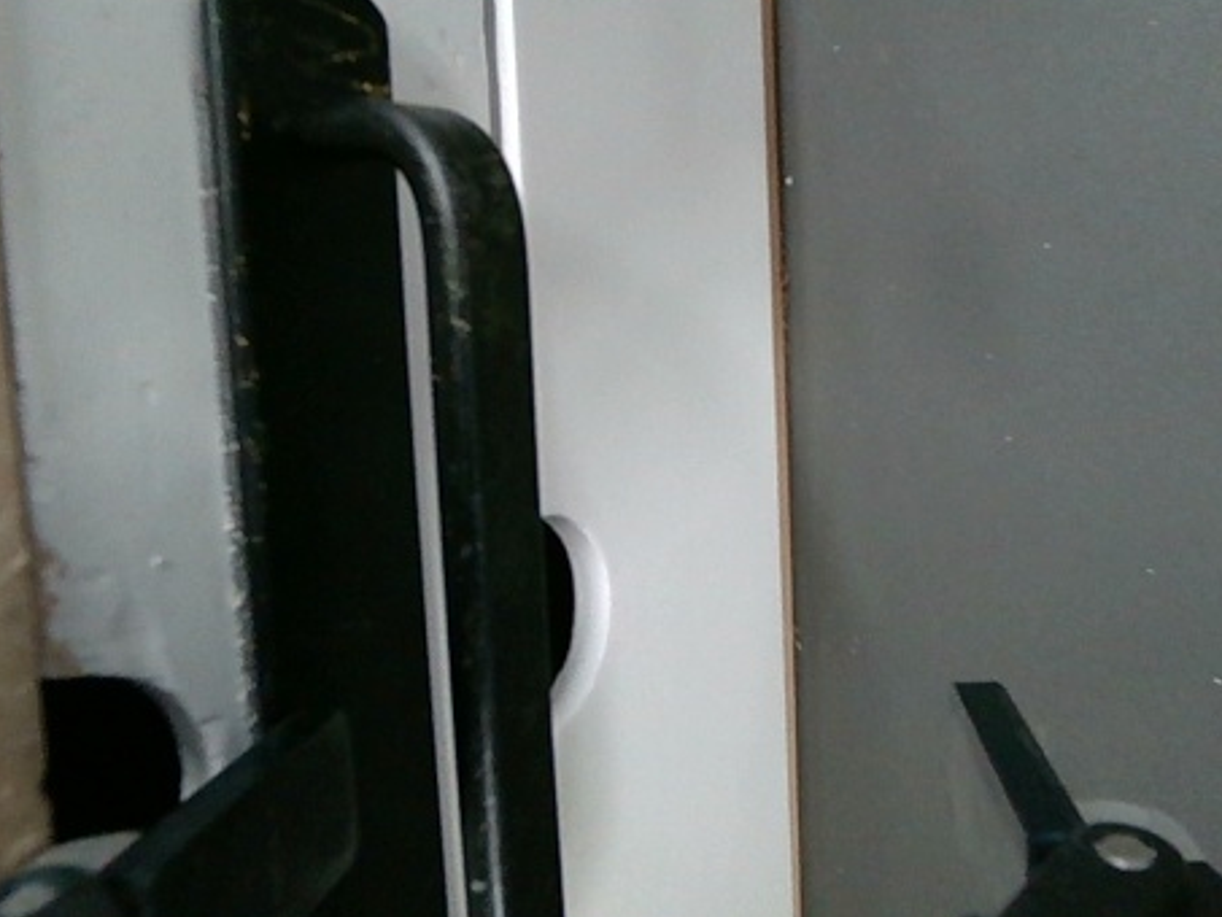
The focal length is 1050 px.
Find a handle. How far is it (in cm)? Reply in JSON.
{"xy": [314, 133], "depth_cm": 13.7}
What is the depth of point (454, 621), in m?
0.133
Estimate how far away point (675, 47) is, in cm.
23.1
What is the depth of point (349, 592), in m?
0.148
